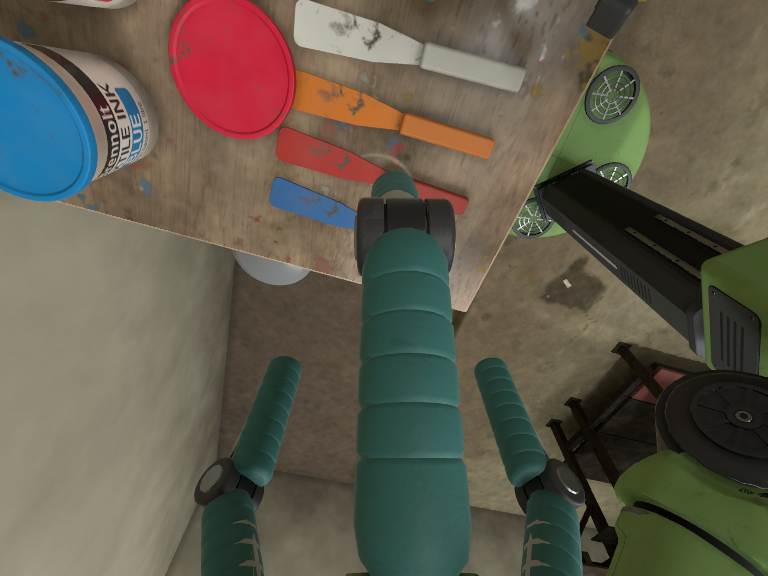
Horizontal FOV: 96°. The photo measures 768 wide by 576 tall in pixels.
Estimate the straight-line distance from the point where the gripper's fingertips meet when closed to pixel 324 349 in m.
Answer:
1.643

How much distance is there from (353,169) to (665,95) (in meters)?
1.287

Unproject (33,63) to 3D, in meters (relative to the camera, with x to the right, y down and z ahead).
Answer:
(-0.255, -0.163, 0.251)

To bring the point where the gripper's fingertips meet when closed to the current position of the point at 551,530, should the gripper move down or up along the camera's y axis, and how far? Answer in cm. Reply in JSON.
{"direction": "down", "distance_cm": 4.8}

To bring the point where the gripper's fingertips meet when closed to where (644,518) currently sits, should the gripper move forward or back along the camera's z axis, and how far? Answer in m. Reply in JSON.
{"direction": "forward", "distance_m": 0.105}

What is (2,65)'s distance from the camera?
0.253 meters

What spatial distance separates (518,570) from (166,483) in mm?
2204

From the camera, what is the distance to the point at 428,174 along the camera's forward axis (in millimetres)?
404

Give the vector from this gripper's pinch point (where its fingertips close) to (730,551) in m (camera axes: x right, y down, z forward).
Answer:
(0.207, 0.144, 0.078)

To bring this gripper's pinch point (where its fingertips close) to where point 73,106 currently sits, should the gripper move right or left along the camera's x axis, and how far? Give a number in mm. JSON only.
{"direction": "left", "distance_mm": 241}

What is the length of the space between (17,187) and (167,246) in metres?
0.612

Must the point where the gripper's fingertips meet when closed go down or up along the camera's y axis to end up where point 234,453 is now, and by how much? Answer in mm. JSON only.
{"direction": "down", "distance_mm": 38}

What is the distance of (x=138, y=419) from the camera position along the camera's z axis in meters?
0.968

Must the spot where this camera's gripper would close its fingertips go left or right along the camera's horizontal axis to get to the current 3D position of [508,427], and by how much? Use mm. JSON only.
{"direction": "right", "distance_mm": 40}

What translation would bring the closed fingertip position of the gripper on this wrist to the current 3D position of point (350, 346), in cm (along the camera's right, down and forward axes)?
(-16.8, 27.4, 157.6)

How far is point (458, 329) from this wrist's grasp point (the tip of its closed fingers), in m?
1.561

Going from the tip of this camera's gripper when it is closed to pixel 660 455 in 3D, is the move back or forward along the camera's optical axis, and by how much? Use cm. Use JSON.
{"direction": "forward", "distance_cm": 12.2}

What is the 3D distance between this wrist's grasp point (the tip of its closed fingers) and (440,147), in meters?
0.316

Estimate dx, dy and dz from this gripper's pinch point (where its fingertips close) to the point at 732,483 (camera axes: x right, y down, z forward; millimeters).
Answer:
(225, 113, 95)

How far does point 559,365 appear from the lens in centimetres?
175.4
